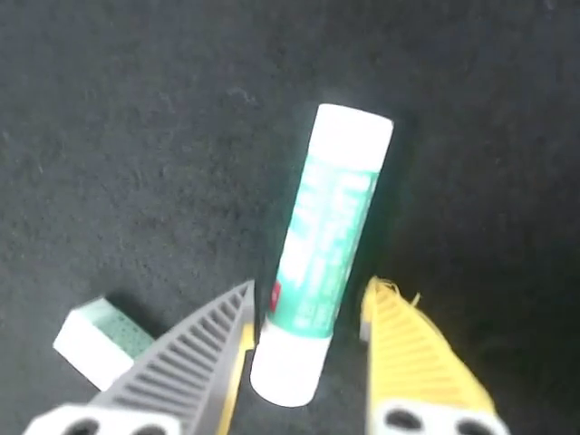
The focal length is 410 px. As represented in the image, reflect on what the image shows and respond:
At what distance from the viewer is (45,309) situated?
0.18 meters

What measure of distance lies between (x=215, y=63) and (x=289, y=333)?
92 millimetres

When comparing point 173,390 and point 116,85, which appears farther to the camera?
point 116,85

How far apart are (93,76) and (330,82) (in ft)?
0.29

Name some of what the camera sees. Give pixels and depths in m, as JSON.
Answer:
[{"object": "glue stick", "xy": [332, 227], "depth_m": 0.123}]

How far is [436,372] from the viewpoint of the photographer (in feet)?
0.29

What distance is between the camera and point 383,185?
132mm

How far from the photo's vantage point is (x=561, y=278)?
0.407 ft

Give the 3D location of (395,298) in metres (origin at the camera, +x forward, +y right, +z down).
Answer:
(0.113, 0.032, 0.024)

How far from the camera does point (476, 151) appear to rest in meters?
0.12

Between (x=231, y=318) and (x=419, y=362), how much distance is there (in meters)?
0.05

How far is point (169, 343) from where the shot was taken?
0.10 meters

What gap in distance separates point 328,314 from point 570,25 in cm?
10.7

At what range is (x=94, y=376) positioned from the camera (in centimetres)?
16.4

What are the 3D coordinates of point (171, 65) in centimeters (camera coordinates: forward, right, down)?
(14.4, -3.8, -5.1)

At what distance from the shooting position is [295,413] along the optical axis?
0.16 m

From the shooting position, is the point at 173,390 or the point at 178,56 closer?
the point at 173,390

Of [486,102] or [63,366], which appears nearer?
[486,102]
